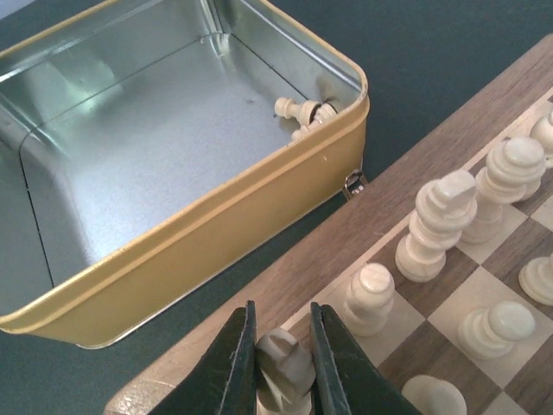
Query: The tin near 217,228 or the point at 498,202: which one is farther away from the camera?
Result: tin near 217,228
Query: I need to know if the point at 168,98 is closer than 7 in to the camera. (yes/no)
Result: No
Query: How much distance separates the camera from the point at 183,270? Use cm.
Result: 15.0
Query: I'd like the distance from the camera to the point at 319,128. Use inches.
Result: 5.3
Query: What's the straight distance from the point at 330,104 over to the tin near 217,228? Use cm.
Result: 9.8
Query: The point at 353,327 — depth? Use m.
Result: 0.120
